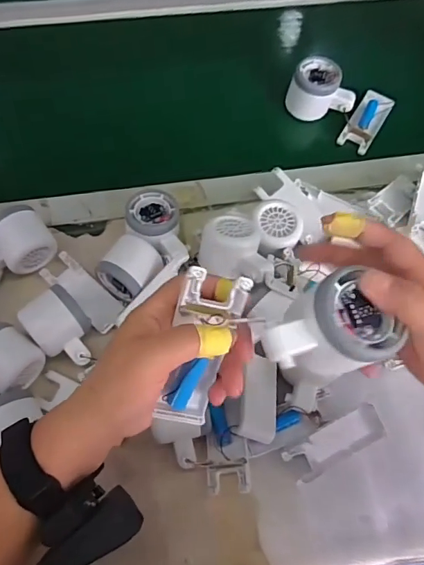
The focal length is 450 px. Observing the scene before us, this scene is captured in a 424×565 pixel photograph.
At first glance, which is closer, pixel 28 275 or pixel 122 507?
pixel 122 507

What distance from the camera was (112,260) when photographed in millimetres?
452

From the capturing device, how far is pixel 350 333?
0.27 metres

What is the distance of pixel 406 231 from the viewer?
20.58 inches

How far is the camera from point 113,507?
257 millimetres

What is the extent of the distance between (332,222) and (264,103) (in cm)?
40.1

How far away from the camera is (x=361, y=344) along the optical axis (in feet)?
0.89

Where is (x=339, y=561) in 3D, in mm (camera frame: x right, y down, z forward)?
(118, 261, 409)

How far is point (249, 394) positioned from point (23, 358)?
22.1 cm

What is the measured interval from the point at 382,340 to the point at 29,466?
226mm

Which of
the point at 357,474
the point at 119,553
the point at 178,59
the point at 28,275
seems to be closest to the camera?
the point at 119,553

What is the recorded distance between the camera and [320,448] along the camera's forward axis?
1.426 ft

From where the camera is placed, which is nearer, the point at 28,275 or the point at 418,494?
the point at 418,494

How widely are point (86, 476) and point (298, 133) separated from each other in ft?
1.78

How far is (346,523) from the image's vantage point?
418mm

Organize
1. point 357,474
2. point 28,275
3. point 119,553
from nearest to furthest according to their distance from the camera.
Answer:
1. point 119,553
2. point 357,474
3. point 28,275

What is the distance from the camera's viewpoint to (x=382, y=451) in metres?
0.45

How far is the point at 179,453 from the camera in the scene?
0.40m

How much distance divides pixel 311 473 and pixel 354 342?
21.1 cm

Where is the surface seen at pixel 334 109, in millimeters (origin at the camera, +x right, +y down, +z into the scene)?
(155, -221, 640)

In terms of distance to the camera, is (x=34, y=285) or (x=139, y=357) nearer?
(x=139, y=357)

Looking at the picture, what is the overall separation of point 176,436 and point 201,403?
0.11 m

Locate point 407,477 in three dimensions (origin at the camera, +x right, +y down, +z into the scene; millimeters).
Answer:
(189, 192, 444)
